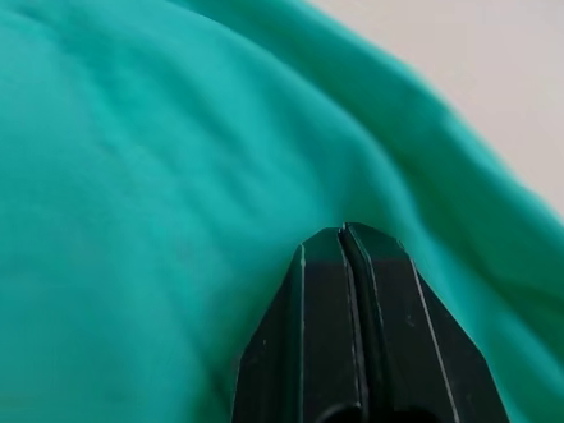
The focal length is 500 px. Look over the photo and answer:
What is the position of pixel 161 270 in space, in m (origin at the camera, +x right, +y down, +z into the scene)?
(-0.020, 0.010, 0.086)

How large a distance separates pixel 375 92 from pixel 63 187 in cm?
7.1

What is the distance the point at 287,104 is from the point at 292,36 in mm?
25

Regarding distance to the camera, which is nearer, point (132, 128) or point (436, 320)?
point (436, 320)

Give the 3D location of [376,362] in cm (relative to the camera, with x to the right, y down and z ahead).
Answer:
(1.1, 1.8, 6.0)

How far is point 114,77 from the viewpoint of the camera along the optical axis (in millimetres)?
110

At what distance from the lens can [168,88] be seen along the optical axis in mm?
111

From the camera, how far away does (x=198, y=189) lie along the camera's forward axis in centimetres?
10.0

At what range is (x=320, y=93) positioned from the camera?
0.116 m

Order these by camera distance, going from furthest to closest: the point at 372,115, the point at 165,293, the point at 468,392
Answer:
1. the point at 372,115
2. the point at 165,293
3. the point at 468,392

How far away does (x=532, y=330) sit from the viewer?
0.300 feet

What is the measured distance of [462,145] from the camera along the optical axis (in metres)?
0.108

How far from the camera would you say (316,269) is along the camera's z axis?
71mm

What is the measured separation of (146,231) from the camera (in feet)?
0.295

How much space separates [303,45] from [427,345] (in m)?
0.089

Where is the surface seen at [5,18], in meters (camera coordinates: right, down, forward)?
(-0.061, -0.043, 0.114)

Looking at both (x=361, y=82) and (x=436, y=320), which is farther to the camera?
(x=361, y=82)

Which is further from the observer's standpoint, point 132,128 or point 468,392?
point 132,128

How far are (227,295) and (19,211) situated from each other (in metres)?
0.036

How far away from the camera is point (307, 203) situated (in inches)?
4.11

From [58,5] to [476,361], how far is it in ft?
0.386

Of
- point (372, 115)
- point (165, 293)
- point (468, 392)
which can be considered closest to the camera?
point (468, 392)
